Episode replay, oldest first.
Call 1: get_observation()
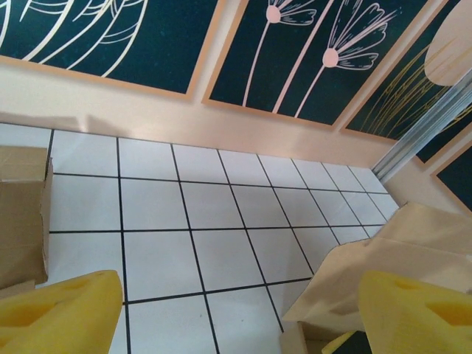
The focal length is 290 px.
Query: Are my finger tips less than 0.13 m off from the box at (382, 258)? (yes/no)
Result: no
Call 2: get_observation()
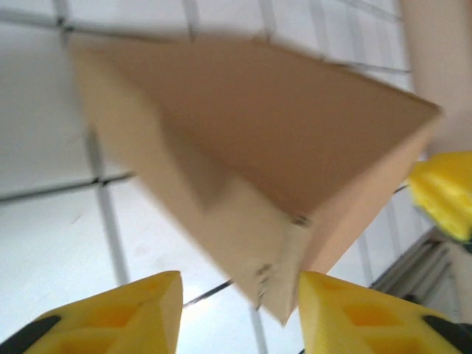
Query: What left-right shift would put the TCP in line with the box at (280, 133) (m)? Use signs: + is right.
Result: +0.017
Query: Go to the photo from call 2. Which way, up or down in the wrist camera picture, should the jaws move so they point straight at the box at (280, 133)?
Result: up
